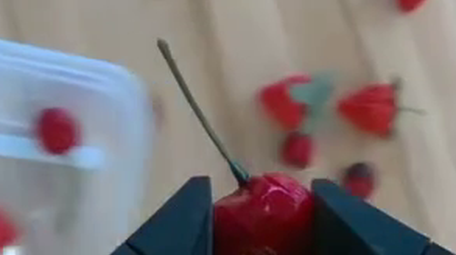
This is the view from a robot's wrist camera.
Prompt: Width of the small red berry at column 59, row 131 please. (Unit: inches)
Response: Something like 0.9in.

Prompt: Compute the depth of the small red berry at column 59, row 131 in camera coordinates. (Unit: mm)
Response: The depth is 276mm.

